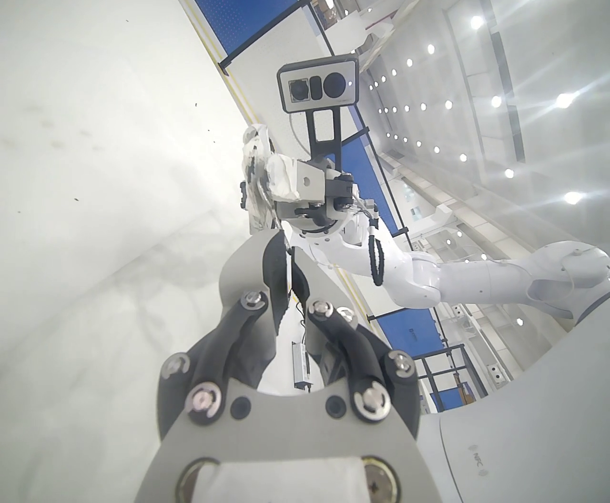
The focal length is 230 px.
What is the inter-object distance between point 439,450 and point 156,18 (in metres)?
0.817

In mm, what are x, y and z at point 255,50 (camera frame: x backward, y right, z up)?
(-2253, -421, 2075)

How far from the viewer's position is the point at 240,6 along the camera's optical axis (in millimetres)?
2057

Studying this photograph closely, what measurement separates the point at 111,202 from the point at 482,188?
689.3cm

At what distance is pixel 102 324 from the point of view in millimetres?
145

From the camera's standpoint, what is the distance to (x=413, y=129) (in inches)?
248.07

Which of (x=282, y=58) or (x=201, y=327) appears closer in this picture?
(x=201, y=327)

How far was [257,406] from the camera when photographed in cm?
5.9

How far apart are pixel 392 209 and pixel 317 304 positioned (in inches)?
126.97

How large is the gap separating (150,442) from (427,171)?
25.324ft

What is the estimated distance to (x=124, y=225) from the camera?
0.182 m

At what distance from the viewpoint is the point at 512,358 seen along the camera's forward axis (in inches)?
184.90

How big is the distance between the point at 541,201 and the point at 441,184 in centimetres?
251.7

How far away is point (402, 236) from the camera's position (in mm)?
3454

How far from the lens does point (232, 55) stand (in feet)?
7.514

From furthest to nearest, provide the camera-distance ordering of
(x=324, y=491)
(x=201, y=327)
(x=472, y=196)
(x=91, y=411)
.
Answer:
1. (x=472, y=196)
2. (x=201, y=327)
3. (x=91, y=411)
4. (x=324, y=491)

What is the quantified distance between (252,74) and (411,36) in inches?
192.70

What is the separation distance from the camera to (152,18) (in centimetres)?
33.1

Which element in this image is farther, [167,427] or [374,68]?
[374,68]

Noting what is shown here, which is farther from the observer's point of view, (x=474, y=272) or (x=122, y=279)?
(x=474, y=272)

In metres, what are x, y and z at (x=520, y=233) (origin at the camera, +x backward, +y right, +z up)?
(-4.588, 4.785, 0.372)

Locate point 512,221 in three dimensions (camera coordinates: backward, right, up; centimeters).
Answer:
(-469.5, 468.3, 63.8)

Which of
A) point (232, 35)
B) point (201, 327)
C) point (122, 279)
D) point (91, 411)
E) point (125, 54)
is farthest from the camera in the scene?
point (232, 35)
